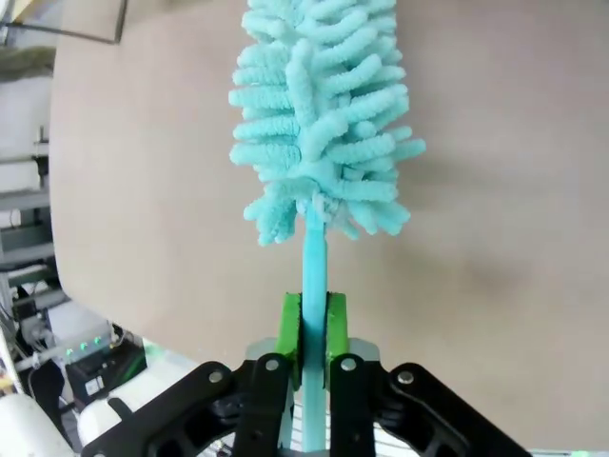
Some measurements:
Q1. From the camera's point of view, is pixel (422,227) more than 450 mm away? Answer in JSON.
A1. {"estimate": false}

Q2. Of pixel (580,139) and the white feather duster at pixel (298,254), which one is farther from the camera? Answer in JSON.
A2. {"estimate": null}

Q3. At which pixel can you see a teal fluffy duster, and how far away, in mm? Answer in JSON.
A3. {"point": [324, 114], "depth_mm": 112}

